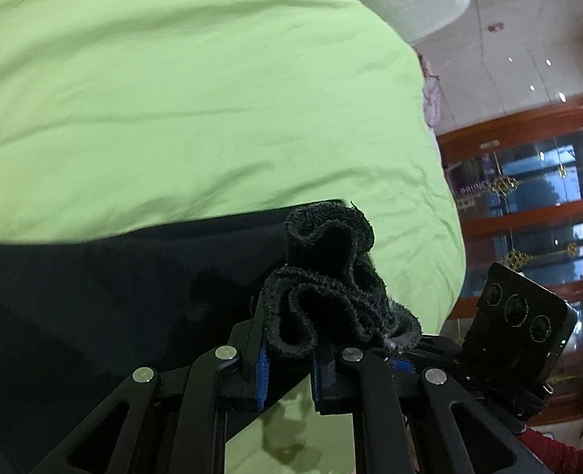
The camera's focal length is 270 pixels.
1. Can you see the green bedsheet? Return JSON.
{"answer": true}
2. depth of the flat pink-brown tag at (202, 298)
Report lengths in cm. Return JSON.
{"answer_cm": null}
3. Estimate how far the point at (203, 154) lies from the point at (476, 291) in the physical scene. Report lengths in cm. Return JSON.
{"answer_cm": 277.6}
